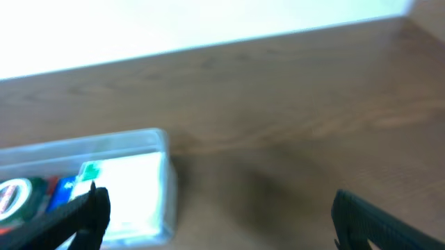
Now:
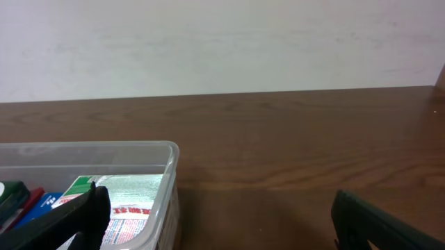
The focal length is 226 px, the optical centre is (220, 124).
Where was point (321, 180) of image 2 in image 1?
[291, 133]
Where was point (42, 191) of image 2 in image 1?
[56, 178]
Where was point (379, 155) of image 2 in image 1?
[341, 104]
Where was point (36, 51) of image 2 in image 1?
out of view
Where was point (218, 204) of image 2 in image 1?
[206, 165]
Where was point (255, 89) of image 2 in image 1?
[230, 39]
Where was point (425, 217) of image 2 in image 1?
[366, 157]
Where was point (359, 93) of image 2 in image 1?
[332, 32]
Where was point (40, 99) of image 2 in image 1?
[10, 75]
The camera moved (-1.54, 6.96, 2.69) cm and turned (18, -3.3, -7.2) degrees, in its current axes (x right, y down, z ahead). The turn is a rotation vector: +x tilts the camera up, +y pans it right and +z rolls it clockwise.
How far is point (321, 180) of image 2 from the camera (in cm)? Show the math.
Match in image 1: (291, 133)
Lens distortion: small
With the camera's turn undone = (291, 133) rotated by (-18, 3.3, 7.2) degrees = (305, 219)
Shift in y = 219 - 180 = 39 px
Pixels from centre = 219 - 124 = 95 px
Depth = (focal length * move down - pixels from centre * move ahead) / shift = (226 * 6.96 - 95 * 2.69) / 39 = (1572.96 - 255.55) / 39 = 1317.41 / 39 = 33.8 cm
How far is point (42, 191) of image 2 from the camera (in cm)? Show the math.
Match in image 1: (56, 178)
Lens distortion: small
With the camera's turn undone = (56, 178) rotated by (-18, 3.3, 7.2) degrees = (47, 234)
Shift in y = 234 - 191 = 43 px
Pixels from centre = 234 - 124 = 110 px
Depth = (focal length * move down - pixels from centre * move ahead) / shift = (226 * 6.96 - 110 * 2.69) / 43 = (1572.96 - 295.9) / 43 = 1277.06 / 43 = 29.7 cm
